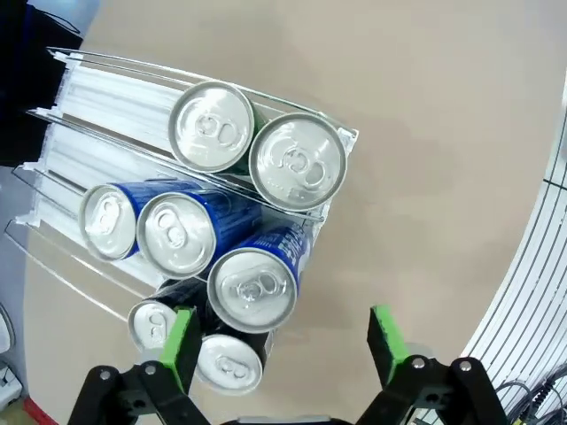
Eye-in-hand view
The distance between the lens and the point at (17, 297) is 57.4 in.
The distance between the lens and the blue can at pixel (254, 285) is 6.9 in.
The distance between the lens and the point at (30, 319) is 15.2 in.
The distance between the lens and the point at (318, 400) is 13.1 in.
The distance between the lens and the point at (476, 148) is 11.1 in.
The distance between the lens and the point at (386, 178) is 11.7 in.
